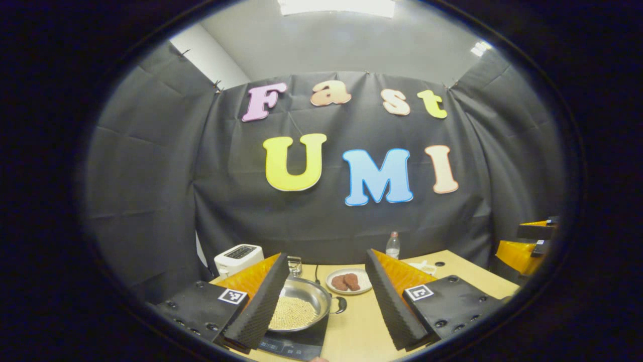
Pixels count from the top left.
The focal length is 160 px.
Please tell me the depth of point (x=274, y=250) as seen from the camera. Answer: 77.4 cm.
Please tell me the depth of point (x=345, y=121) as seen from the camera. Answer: 84.0 cm.
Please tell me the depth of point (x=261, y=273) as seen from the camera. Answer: 9.5 cm.
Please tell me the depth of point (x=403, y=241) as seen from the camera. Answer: 74.0 cm.
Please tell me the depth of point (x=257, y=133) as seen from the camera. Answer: 84.8 cm.
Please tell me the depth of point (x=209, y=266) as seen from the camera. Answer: 75.7 cm.
